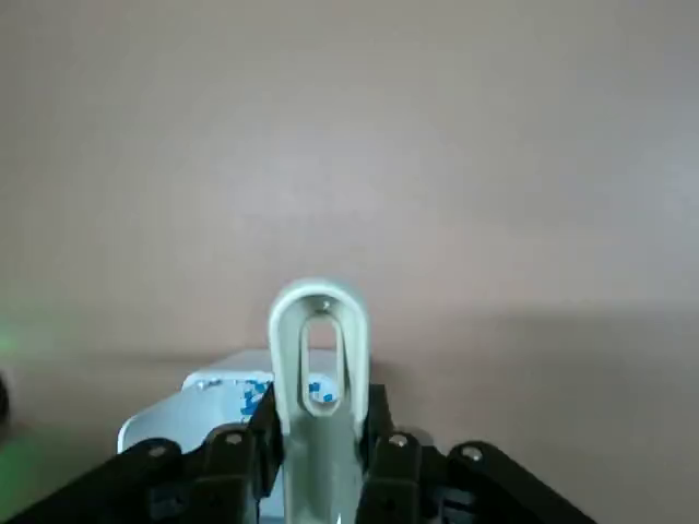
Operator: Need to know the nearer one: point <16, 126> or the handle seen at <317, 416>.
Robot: The handle seen at <317, 416>
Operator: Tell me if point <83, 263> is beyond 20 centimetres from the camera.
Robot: Yes
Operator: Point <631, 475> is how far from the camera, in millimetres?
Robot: 438 millimetres
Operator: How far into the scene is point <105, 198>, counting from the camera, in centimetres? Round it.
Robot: 52 centimetres
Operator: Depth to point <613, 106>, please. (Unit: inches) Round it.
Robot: 17 inches
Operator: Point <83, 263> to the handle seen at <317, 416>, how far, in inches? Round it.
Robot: 20 inches
